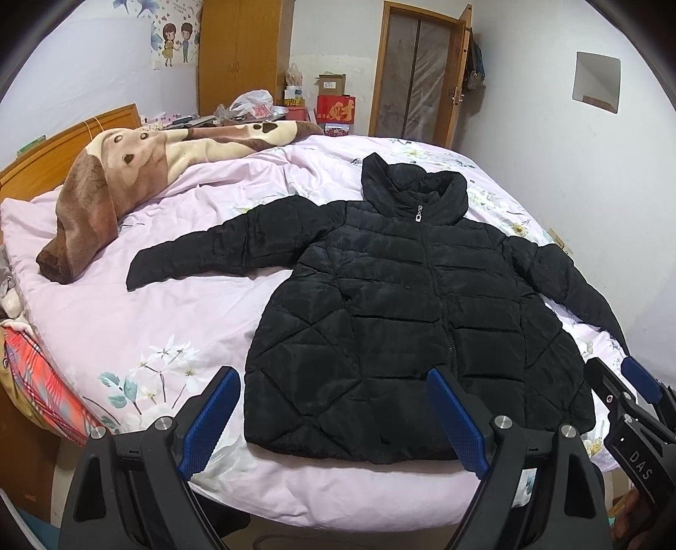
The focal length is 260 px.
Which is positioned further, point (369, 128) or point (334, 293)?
point (369, 128)

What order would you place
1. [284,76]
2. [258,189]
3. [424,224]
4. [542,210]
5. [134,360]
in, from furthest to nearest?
[284,76] > [542,210] > [258,189] > [424,224] > [134,360]

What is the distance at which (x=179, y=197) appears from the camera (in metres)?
0.66

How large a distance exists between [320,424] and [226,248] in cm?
36.1

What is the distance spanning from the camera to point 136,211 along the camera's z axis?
0.61 metres

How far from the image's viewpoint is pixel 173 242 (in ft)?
1.54

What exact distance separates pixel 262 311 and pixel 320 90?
2738mm

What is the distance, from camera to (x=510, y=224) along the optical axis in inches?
22.72

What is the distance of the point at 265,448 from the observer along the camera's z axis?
220 millimetres

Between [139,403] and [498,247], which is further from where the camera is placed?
[498,247]

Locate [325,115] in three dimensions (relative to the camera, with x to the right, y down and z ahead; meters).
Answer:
(-0.093, -1.883, 2.257)

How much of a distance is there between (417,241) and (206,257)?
0.41 meters

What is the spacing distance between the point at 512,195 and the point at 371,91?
1.85 metres

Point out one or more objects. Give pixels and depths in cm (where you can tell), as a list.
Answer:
- wooden headboard (51, 148)
- black quilted puffer jacket (406, 305): 35.7 cm

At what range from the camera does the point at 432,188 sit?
0.65 metres

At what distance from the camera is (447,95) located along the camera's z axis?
2.01 metres

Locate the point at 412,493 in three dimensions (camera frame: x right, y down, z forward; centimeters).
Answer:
(8.1, 20.8, 20.6)

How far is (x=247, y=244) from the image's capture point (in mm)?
463
